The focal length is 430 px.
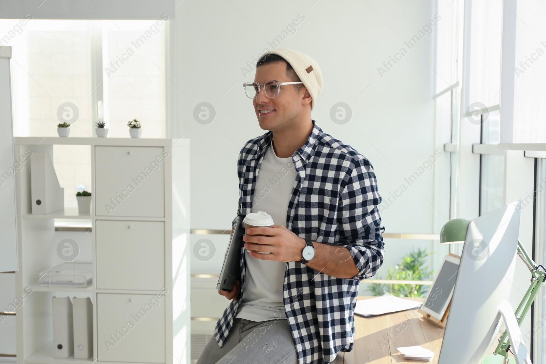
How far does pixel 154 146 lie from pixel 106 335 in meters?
1.15

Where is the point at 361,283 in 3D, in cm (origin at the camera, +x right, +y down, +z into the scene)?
(86, 98, 416)

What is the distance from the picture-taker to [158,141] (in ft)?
8.03

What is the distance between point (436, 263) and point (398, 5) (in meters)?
2.46

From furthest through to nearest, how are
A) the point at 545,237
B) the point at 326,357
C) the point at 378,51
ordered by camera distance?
the point at 378,51 > the point at 545,237 > the point at 326,357

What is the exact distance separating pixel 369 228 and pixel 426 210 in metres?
3.05

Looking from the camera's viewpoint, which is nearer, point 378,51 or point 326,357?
point 326,357

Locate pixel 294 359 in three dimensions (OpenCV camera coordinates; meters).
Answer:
(0.06, 0.54, 1.30)

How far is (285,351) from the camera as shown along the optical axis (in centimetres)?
129

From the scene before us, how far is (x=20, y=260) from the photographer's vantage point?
8.21ft

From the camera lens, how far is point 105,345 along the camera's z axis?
100 inches

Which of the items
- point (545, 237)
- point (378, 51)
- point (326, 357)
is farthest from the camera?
point (378, 51)

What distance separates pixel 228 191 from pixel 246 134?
58cm

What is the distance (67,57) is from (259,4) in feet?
6.30

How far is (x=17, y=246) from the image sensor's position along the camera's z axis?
247 centimetres

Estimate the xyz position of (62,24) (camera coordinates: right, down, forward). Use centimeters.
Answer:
(-202, -151, 412)

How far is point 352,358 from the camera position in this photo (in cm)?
149

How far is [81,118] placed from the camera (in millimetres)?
4152

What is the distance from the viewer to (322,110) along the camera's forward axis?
4102 millimetres

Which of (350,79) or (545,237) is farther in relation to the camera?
(350,79)

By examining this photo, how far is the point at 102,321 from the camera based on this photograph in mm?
2541

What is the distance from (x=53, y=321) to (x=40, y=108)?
7.98 ft
